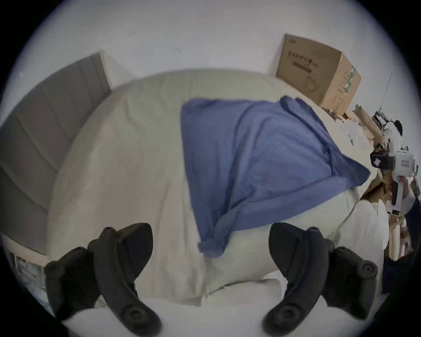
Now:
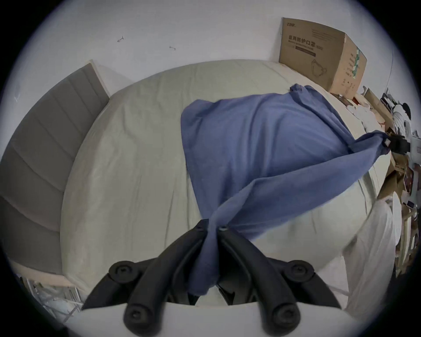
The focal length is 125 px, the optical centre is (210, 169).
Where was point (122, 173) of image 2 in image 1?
[120, 154]
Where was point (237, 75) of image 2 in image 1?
[235, 83]
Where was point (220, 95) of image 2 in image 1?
[218, 98]
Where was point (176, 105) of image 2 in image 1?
[177, 101]
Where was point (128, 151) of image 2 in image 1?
[129, 136]
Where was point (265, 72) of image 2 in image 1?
[261, 83]
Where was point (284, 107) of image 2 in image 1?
[274, 113]
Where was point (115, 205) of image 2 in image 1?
[110, 181]
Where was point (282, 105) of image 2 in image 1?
[273, 111]
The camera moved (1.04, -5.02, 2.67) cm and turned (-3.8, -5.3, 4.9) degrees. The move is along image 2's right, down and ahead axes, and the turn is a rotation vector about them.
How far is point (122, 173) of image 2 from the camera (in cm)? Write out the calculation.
Same point in image 1: (120, 154)
Lens distortion: too large to triangulate
Estimated depth ≈ 26.5 cm
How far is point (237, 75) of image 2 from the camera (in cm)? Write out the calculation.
Same point in image 1: (235, 83)
Lens distortion: too large to triangulate
Estimated depth ≈ 49.7 cm
